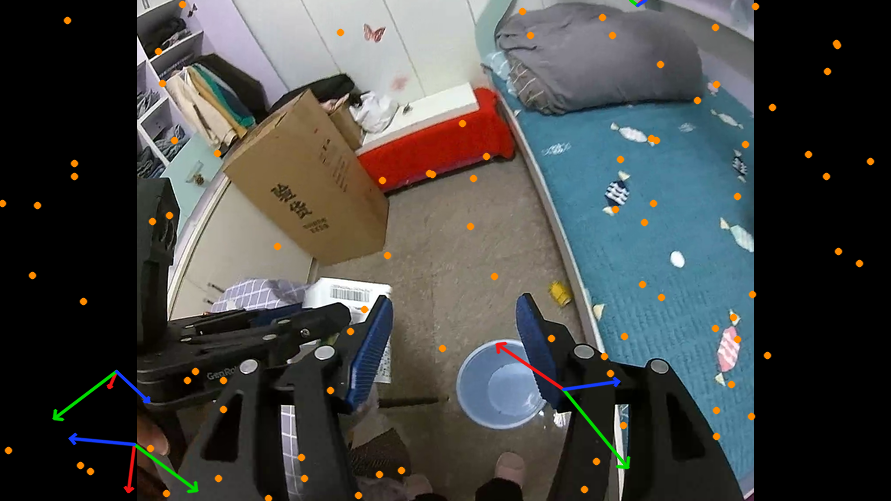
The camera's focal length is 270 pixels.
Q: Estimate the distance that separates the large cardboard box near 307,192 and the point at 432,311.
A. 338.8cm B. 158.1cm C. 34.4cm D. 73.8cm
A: D.
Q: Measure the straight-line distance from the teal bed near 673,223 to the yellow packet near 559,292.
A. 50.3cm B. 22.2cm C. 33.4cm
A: A.
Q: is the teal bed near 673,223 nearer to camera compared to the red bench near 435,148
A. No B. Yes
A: B.
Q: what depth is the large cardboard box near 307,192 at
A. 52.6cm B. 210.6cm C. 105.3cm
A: C.
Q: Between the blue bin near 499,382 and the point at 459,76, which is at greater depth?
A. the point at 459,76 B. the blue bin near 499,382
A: A.
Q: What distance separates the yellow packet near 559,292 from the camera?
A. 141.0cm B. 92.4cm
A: B.
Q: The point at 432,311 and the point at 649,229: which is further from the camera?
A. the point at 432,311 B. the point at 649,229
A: A.
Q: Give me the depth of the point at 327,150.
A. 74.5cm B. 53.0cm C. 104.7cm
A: C.
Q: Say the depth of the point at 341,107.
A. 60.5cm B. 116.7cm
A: B.
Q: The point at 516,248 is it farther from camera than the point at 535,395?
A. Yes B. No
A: A.
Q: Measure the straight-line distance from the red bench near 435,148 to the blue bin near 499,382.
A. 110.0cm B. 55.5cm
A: A.
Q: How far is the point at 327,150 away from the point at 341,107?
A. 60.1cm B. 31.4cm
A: B.
